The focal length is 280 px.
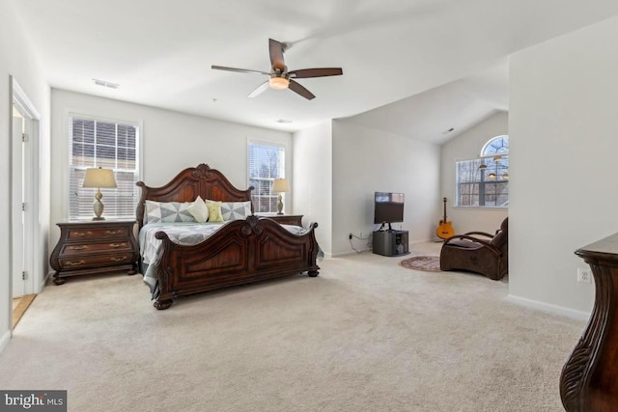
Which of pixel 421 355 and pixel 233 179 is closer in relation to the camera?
pixel 421 355

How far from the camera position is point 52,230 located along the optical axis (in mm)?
3961

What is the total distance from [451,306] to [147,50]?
4136mm

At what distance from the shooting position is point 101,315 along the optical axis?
2.63 m

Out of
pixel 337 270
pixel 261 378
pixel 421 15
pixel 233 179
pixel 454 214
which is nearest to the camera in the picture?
pixel 261 378

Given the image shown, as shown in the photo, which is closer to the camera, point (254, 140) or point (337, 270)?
point (337, 270)

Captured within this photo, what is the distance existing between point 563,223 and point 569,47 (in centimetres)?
166

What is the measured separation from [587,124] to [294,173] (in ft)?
15.5

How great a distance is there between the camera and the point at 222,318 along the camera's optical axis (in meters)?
2.55

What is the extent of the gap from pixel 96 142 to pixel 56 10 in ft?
7.64

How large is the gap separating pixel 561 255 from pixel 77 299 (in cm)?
496

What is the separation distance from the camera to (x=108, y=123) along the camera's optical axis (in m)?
4.37

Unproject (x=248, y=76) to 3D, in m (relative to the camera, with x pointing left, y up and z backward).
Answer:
(0.77, 1.65, -3.59)

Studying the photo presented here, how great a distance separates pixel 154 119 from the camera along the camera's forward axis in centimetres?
470

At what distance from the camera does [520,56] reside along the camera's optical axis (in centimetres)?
296

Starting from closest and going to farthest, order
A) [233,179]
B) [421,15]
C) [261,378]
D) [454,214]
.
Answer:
1. [261,378]
2. [421,15]
3. [233,179]
4. [454,214]

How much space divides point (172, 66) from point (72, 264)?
2.82m

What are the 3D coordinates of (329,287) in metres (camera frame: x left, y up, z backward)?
(-0.26, -1.02, -3.53)

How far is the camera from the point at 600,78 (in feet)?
8.23

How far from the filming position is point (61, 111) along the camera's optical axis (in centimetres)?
399

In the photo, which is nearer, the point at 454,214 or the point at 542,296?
the point at 542,296

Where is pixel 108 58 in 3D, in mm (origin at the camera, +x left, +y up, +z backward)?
(2215, 1634, -3113)

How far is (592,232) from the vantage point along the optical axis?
2531 millimetres
